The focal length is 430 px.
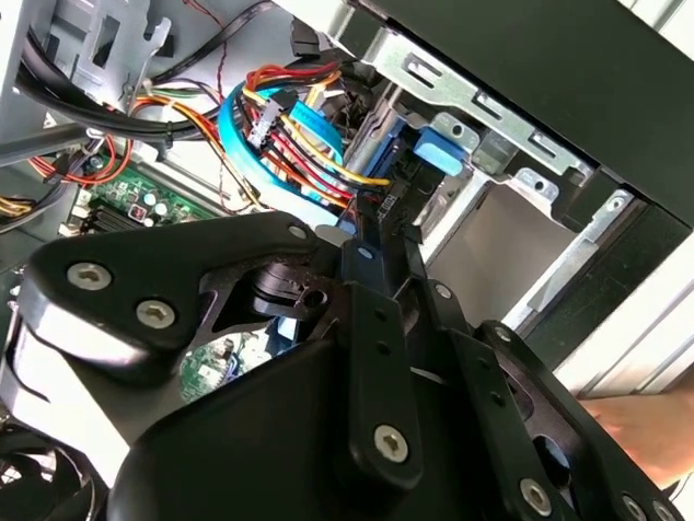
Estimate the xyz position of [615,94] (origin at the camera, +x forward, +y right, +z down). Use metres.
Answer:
(0.128, 0.080, -0.049)

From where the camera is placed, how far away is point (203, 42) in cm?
28.1

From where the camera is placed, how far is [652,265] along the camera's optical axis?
14.8 centimetres

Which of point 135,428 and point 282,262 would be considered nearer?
point 135,428

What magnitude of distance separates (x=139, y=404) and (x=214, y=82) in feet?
0.888

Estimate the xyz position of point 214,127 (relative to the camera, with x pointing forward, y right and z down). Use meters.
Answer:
(0.239, -0.074, -0.074)

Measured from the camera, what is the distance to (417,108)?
152mm

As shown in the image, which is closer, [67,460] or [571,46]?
[571,46]

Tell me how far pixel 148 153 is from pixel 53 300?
26.9 cm

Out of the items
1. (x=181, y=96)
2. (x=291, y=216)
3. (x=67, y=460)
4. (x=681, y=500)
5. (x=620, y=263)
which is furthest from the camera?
(x=681, y=500)

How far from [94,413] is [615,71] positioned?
0.153m

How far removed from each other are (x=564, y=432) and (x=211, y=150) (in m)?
0.280

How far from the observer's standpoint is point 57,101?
0.197 metres

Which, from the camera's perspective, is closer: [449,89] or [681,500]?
[449,89]

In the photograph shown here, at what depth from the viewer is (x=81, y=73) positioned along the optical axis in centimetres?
23.6

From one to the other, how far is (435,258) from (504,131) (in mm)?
205

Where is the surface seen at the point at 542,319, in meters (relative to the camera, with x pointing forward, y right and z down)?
(0.160, 0.072, 0.022)

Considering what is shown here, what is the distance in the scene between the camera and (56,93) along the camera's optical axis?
19.9 centimetres

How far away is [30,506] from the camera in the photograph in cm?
30.4

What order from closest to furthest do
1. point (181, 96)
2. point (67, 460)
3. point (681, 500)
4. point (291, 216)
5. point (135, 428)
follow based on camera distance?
point (135, 428), point (291, 216), point (181, 96), point (67, 460), point (681, 500)

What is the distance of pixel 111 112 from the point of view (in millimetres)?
229

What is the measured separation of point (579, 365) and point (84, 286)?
16.19 inches

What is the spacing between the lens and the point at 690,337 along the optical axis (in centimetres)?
36.8
